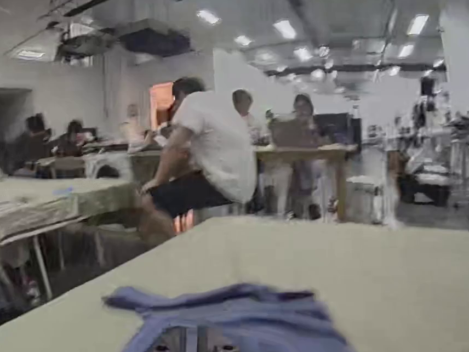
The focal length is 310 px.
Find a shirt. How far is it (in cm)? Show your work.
Position in the image: (222, 151)
Edges: (192, 93), (251, 197)
Apparent span = √((251 − 192)² + (197 − 93)²) = 120 px
Real span ≈ 68.5 cm
Depth = focal length × real span / apparent span = 310 × 68.5 / 120 = 177.0 cm
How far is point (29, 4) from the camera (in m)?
6.311
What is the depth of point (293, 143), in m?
2.246
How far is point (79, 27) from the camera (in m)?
6.427
